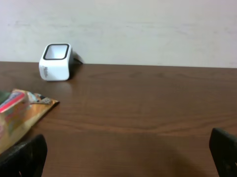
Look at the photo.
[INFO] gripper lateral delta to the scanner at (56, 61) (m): 0.201 left
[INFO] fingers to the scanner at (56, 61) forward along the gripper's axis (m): 0.386
